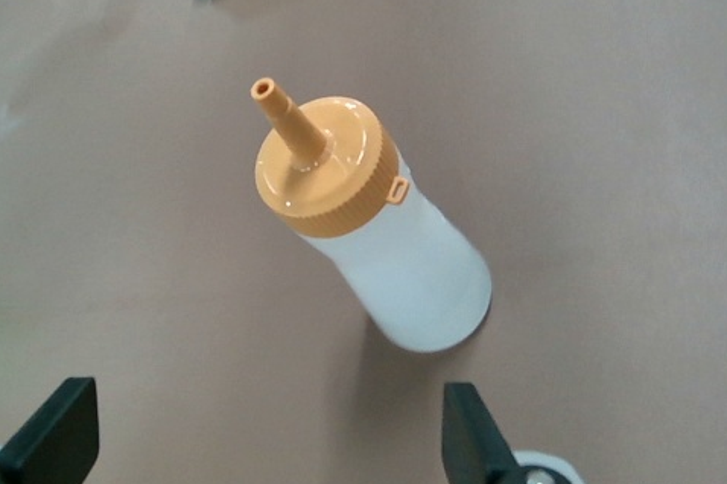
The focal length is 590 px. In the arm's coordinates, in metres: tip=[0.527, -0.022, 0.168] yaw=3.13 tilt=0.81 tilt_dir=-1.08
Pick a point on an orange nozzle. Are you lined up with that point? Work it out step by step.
Orange nozzle: pixel (304, 139)
Spot straight below the gripper: (447, 461)
Gap right in the image: about 0.009 m (measured in the arm's xy plane; from this camera angle, the point appears left of the landing spot)
Gap up in the image: about 0.086 m
Image right, in the arm's axes = (cos(yaw), sin(yaw)) = (cos(3.13), sin(3.13)) = (-1.000, 0.012)
Image up, in the arm's axes = (-sin(yaw), cos(yaw)) = (-0.012, -1.000)
Move = gap right * image right + gap up * image up = 0.009 * (-1.000, 0.012) + 0.086 * (-0.012, -1.000) = (-0.010, -0.086) m
New position = tip + move = (0.527, -0.022) + (-0.010, -0.086) = (0.517, -0.108) m
Distance to move = sqrt((-0.010)^2 + (-0.086)^2) = 0.087 m
Lined up (within 0.02 m)? 0.087 >= 0.02, so no
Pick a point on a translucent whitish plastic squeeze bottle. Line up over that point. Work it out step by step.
Translucent whitish plastic squeeze bottle: pixel (332, 172)
Spot straight below the gripper: (447, 461)
Gap right in the image: about 0.014 m (measured in the arm's xy plane; from this camera angle, the point appears left of the landing spot)
Gap up in the image: about 0.077 m
Image right, in the arm's axes = (cos(yaw), sin(yaw)) = (cos(3.13), sin(3.13)) = (-1.000, 0.012)
Image up, in the arm's axes = (-sin(yaw), cos(yaw)) = (-0.012, -1.000)
Move = gap right * image right + gap up * image up = 0.014 * (-1.000, 0.012) + 0.077 * (-0.012, -1.000) = (-0.015, -0.077) m
New position = tip + move = (0.527, -0.022) + (-0.015, -0.077) = (0.512, -0.099) m
Distance to move = sqrt((-0.015)^2 + (-0.077)^2) = 0.078 m
Already lined up (within 0.02 m)? 0.078 >= 0.02, so no
